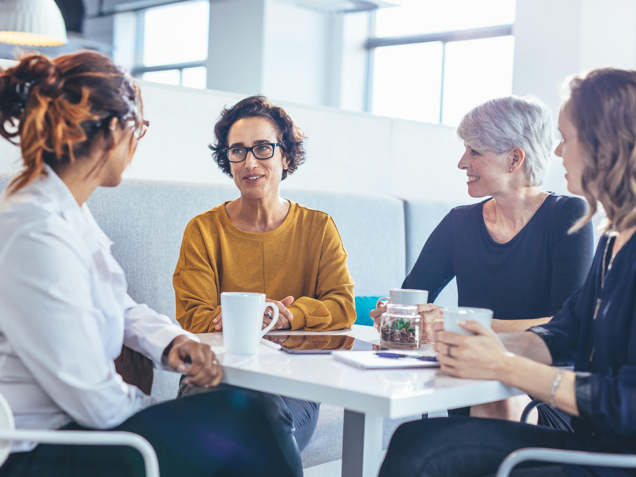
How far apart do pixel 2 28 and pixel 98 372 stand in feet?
14.8

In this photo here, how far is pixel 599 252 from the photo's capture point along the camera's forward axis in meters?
1.35

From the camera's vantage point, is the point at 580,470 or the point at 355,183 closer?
the point at 580,470

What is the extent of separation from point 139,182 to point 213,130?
29 cm

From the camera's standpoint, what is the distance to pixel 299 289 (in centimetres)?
197

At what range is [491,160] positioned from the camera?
1936 mm

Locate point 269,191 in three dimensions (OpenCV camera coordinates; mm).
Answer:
(-142, -136, 2008)

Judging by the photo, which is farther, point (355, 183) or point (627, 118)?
point (355, 183)

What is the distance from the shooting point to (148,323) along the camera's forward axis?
1.36 meters

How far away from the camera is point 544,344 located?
4.46 feet

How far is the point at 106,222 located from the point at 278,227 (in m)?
0.52

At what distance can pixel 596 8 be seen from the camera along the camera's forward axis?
4109 millimetres

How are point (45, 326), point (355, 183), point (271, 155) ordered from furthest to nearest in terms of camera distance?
point (355, 183) → point (271, 155) → point (45, 326)

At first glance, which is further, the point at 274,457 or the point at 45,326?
the point at 274,457

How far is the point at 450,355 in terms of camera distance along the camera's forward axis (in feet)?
3.88

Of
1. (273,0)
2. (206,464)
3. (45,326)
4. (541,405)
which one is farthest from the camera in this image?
(273,0)

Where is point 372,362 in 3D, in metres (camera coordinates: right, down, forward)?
(0.10, 0.22, 1.22)

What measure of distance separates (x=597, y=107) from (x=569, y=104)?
82 millimetres

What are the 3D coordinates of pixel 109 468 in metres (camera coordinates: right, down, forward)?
(-0.33, 0.36, 1.10)

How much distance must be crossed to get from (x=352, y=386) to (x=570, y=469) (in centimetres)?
41

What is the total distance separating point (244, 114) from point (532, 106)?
83 centimetres

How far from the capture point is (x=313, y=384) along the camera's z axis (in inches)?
42.1

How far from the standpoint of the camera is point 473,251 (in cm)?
197
